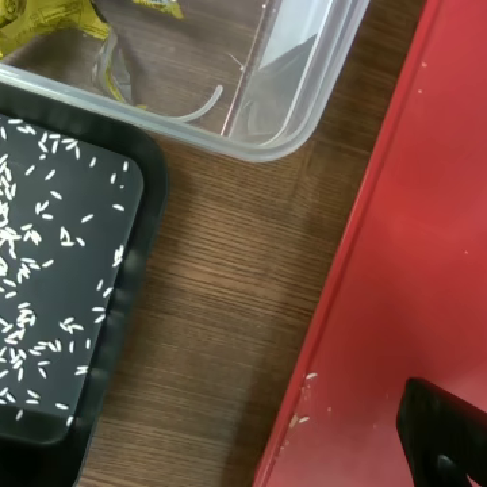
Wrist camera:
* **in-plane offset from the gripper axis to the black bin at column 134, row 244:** Left 3 cm; down 3 cm
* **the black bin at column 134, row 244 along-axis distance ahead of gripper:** 14 cm
